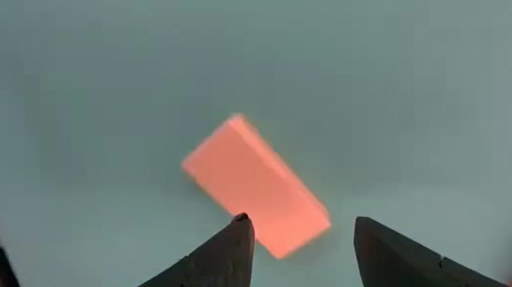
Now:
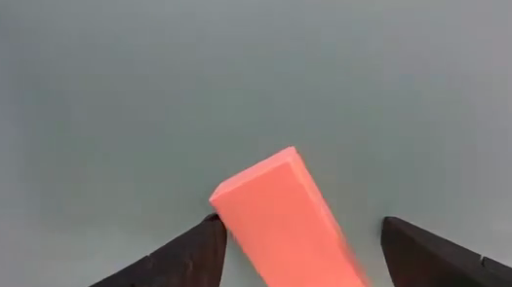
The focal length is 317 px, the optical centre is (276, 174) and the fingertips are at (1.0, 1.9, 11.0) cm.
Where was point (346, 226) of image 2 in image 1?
[297, 168]
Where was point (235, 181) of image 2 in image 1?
[198, 149]
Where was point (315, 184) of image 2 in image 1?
[264, 139]
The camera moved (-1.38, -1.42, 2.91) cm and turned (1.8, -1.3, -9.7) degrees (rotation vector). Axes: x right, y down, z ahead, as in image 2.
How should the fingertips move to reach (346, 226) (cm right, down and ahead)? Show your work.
In image 1: (297, 168)
Lens distortion: small
Without the rotation = (297, 168) rotated by (-1.8, 1.3, 9.7) degrees = (304, 182)
Shift in y = 182 − 226 = -44 px
Pixels from centre = 182 − 174 = 8 px
Depth = (focal length × move down − pixels from centre × move ahead) / shift = (317 × (-1.42) − 8 × 2.91) / (-44) = (-450.14 − 23.28) / (-44) = -473.42 / (-44) = 10.8 cm
Right of the camera = (x − centre x) × depth / focal length = (346 − 276) × 10.8 / 317 = 2.4 cm
Down from the camera = (y − centre y) × depth / focal length = (226 − 174) × 10.8 / 317 = 1.8 cm
Offset = (right, down, depth) − fingertips = (2.4, 1.8, 10.8) − (1.0, 1.9, 11.0) = (1.4, -0.1, -0.2) cm
Is that point where the fingertips would close? yes
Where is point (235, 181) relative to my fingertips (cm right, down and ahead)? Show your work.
In image 1: (198, 149)
Lens distortion: small
Without the rotation = (198, 149) rotated by (-1.8, 1.3, 9.7) degrees = (210, 147)
Shift in y = 147 − 181 = -34 px
Pixels from centre = 147 − 174 = -27 px
Depth = (focal length × move down − pixels from centre × move ahead) / shift = (317 × (-1.42) − (-27) × 2.91) / (-34) = (-450.14 − (-78.57)) / (-34) = -371.57 / (-34) = 10.9 cm
Right of the camera = (x − centre x) × depth / focal length = (235 − 276) × 10.9 / 317 = -1.4 cm
Down from the camera = (y − centre y) × depth / focal length = (181 − 174) × 10.9 / 317 = 0.2 cm
Offset = (right, down, depth) − fingertips = (-1.4, 0.2, 10.9) − (1.0, 1.9, 11.0) = (-2.4, -1.7, -0.1) cm
Is that point where the fingertips would close? maybe
